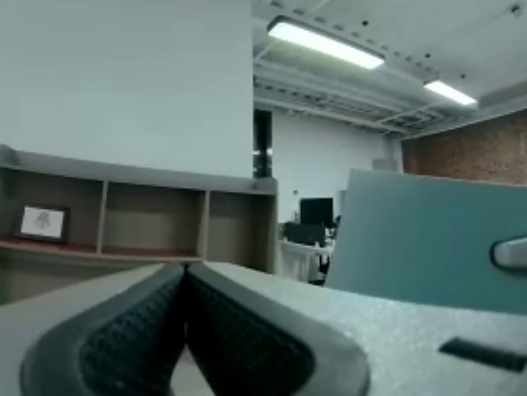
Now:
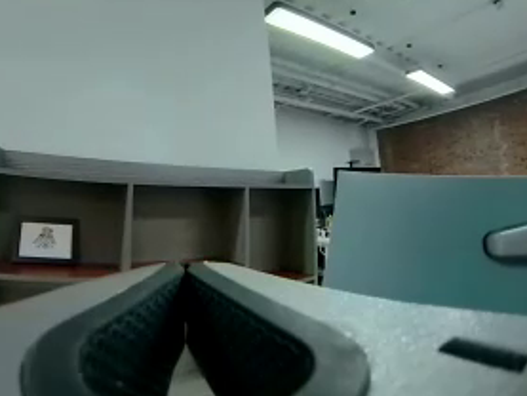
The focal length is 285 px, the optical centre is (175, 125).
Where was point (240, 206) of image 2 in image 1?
[202, 206]
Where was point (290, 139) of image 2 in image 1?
[310, 147]
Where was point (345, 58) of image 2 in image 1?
[357, 69]
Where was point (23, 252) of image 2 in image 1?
[24, 229]
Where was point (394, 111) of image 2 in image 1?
[418, 121]
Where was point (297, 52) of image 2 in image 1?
[311, 62]
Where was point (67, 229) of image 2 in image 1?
[60, 214]
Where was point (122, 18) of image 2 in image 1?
[116, 43]
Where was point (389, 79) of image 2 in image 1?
[408, 89]
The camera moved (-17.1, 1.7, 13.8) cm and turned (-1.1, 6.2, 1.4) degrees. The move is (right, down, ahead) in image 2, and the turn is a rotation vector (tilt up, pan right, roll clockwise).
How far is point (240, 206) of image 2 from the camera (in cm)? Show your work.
Match in image 1: (202, 206)
Lens distortion: small
With the camera's turn undone = (202, 206) rotated by (1.1, -6.2, -1.4) degrees = (173, 199)
Parallax in x = 173 − 240 = -67 px
Pixels from centre = 173 − 175 = -2 px
Depth = (focal length × move right − pixels from centre × move ahead) ÷ parallax = (285 × (-17.1) − (-2) × 13.8) ÷ (-67) = (-4873.5 − (-27.6)) ÷ (-67) = -4845.9 ÷ (-67) = 72.3 cm
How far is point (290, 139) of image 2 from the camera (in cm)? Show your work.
Match in image 1: (310, 147)
Lens distortion: too large to triangulate
Depth by eye ≈ 433.3 cm
